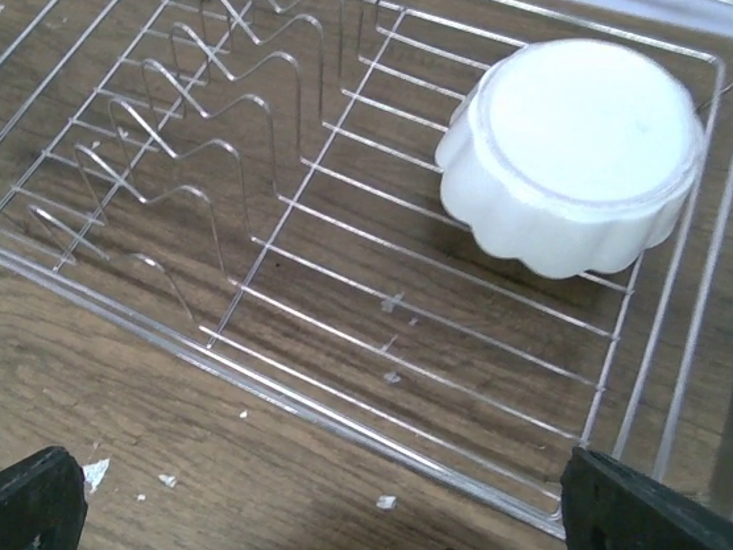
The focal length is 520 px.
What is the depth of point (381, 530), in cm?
26.4
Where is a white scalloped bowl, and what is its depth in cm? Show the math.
Location: (570, 157)
Opposite edges: (462, 104), (679, 209)
Size in the image = √((679 - 462)² + (209 - 104)²) = 241 px
Physical size ≈ 12.2 cm
Depth = focal length · physical size / size in the image = 520 · 12.2 / 241 = 26.3 cm
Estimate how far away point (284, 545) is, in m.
0.27
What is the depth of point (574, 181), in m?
0.25
